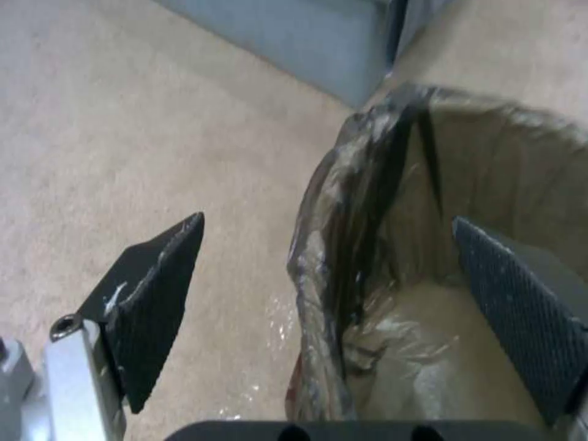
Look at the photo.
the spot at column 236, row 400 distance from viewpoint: 35 cm
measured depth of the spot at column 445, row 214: 27 cm
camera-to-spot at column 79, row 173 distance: 52 cm
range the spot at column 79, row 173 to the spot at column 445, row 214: 57 cm
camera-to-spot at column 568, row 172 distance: 21 cm
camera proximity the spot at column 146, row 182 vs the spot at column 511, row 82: the spot at column 146, row 182
